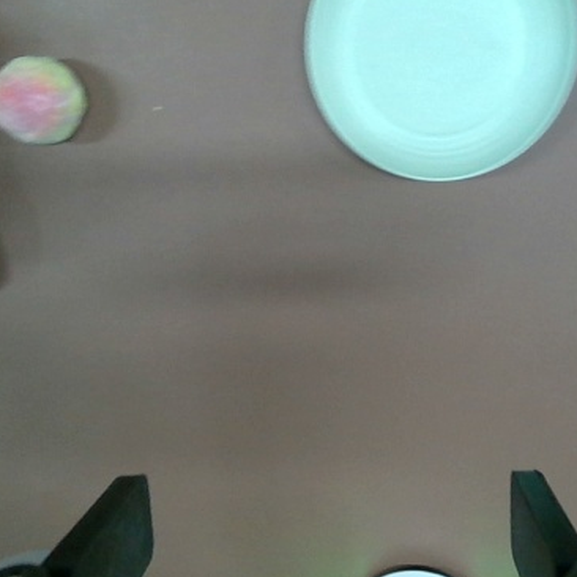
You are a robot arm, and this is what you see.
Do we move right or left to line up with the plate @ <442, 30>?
Right
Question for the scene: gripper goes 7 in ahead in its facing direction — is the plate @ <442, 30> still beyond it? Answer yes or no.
Yes
